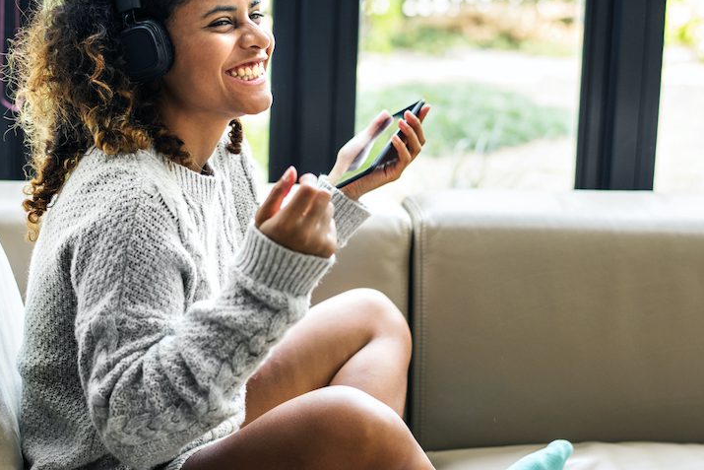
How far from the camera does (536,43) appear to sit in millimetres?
2327

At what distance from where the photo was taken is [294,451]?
1247mm

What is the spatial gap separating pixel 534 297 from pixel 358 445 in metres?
0.73

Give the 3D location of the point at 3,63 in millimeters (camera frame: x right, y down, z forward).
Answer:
(-718, -352, 2112)

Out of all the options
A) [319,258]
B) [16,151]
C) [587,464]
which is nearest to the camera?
[319,258]

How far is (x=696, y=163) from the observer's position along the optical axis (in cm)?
243

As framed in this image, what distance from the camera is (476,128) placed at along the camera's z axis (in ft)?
7.70

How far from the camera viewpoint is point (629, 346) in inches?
75.8

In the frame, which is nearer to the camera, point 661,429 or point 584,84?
point 661,429

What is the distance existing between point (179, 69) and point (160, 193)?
0.67 ft

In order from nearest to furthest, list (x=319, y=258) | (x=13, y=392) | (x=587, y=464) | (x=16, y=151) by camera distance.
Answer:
(x=319, y=258)
(x=13, y=392)
(x=587, y=464)
(x=16, y=151)

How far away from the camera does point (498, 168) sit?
2379 mm

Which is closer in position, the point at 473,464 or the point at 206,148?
the point at 206,148

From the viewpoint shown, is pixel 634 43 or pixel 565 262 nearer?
pixel 565 262

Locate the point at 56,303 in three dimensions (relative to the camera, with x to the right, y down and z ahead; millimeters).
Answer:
(-361, 84, 1266)

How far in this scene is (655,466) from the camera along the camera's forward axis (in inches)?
70.2

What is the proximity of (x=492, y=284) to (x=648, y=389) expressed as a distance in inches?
13.6

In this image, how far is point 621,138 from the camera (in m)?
2.34

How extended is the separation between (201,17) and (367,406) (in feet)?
1.79

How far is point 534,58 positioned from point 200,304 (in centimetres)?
139

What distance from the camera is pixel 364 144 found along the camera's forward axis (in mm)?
1598

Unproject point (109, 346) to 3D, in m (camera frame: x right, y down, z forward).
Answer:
(-0.27, 0.12, 1.15)

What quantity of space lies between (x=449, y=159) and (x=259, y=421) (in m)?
1.20
